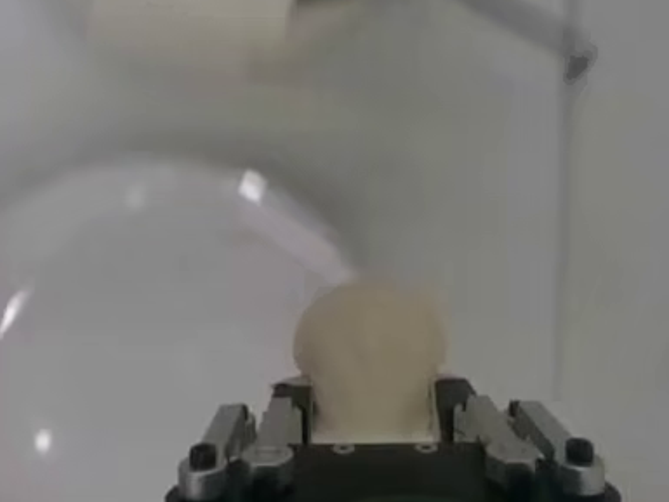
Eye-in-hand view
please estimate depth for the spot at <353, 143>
45.6 centimeters

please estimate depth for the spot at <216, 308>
41.4 centimeters

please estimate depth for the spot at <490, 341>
49.0 centimeters

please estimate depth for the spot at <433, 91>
47.9 centimeters

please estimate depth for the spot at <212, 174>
39.6 centimeters

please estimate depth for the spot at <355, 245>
45.3 centimeters

